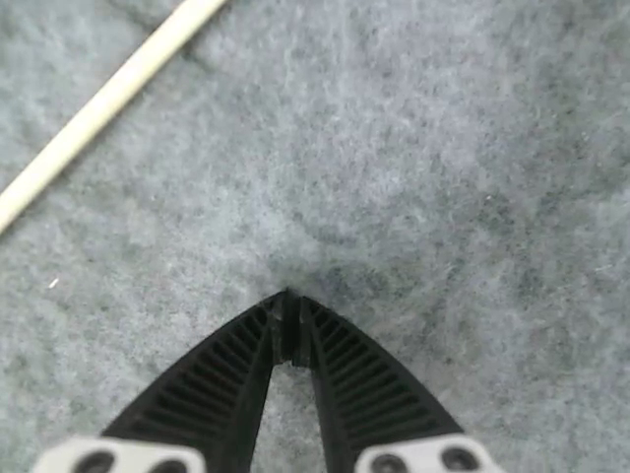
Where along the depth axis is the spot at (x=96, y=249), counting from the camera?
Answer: Depth: 0.113 meters.
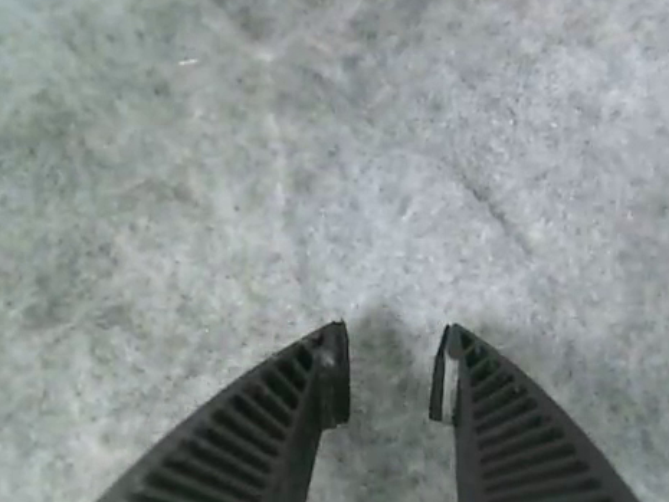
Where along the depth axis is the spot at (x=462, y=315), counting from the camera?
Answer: Depth: 0.130 meters.
